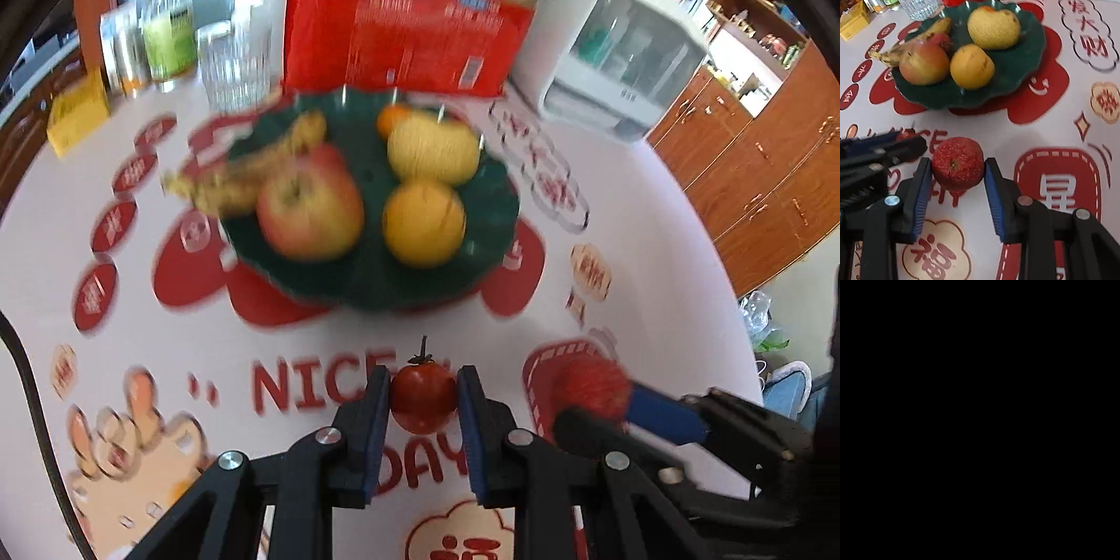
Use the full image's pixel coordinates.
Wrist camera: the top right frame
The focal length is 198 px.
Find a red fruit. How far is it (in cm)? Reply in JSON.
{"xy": [958, 162], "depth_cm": 10.6}
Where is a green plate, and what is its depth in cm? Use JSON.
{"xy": [1012, 70], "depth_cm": 24.0}
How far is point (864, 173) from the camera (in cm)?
9.2
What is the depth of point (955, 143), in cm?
11.6
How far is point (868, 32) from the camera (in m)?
0.489
